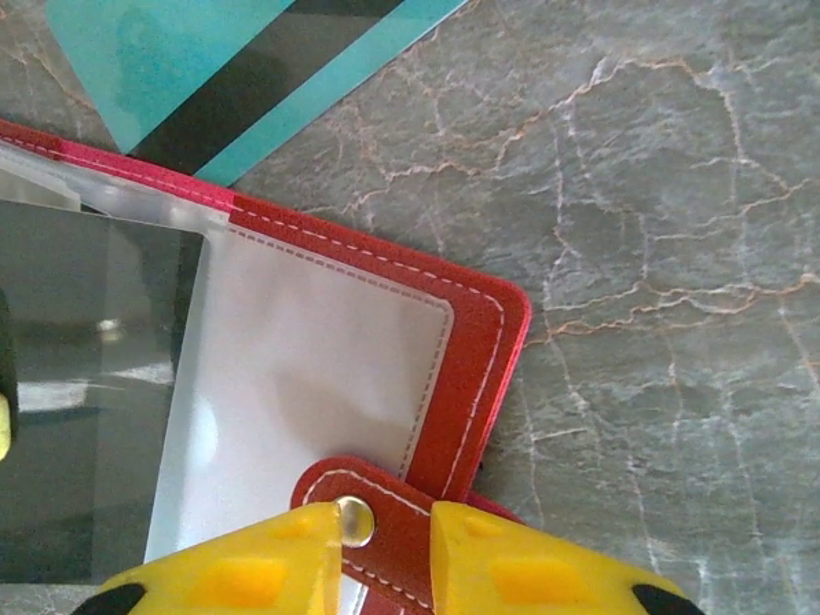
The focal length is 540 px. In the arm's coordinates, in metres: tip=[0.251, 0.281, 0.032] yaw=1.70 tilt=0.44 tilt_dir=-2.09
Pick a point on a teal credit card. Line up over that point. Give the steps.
Teal credit card: at (201, 85)
Spot straight below the gripper: (395, 515)
Offset right in the image ≈ -0.042 m
Offset up in the image ≈ 0.078 m
Image right, in the arm's axes = (cos(yaw), sin(yaw)) = (cos(1.70), sin(1.70)) = (-0.129, 0.992)
Image up, in the arm's axes = (-sin(yaw), cos(yaw)) = (-0.992, -0.129)
Move = offset right × image right + offset up × image up = -0.042 × (-0.129, 0.992) + 0.078 × (-0.992, -0.129) = (-0.072, -0.052) m
Target = tip + move = (0.251, 0.281) + (-0.072, -0.052) = (0.179, 0.229) m
Distance to move = √((-0.072)² + (-0.052)²) = 0.089 m
Lined up before the move (within 0.02 m)? 0.089 ≥ 0.02, so no
